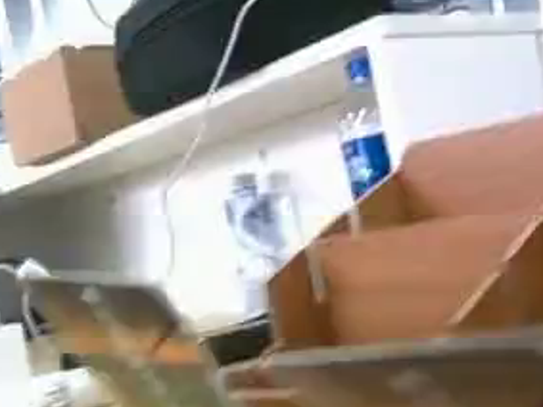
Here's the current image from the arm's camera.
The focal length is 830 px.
From the viewpoint, the surface at <378, 294> is farther than the surface at <517, 298> by approximately 8.0cm.
Between the surface at <294, 219> and the surface at <482, 202>, the more distant from the lens is the surface at <294, 219>.
The distance separating the surface at <378, 294> and the surface at <484, 192> is roughly 6.2cm.
Straight-line distance, the surface at <294, 219> to the surface at <517, 298>: 72.4cm.
